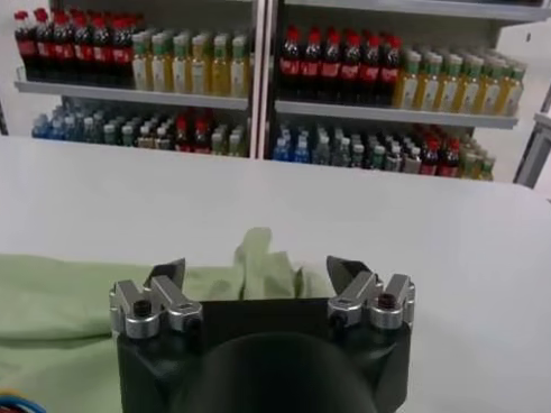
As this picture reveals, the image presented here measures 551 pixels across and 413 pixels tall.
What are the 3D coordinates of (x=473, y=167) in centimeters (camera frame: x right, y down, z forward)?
(75.2, -14.7, 143.4)

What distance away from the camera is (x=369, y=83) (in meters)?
1.36

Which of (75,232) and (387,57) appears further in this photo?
(387,57)

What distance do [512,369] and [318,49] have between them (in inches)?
49.28

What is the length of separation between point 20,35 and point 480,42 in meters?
1.81

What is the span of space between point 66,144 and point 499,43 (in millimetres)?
1667

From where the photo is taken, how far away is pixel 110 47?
1.34 m

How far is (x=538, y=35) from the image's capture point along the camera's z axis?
1398 millimetres

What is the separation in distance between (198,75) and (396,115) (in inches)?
29.18

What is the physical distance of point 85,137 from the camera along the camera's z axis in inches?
58.06

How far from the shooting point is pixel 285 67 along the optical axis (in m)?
1.34

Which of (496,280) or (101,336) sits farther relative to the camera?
(496,280)

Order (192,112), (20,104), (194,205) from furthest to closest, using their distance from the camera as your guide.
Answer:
(20,104) → (192,112) → (194,205)

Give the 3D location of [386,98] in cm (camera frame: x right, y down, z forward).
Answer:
(41.2, -40.1, 139.5)

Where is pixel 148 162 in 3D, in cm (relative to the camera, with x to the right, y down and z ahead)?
(-20.1, -7.0, 58.3)

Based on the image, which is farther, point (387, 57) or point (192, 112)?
point (192, 112)

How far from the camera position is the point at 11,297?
0.991ft

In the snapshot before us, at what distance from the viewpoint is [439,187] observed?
0.58 meters

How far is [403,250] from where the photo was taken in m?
0.42

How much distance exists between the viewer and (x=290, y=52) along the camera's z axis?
1.32 m

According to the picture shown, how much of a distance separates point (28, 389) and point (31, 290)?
0.351 ft

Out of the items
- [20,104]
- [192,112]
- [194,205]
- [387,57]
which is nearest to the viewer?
[194,205]

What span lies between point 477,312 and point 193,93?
4.186ft
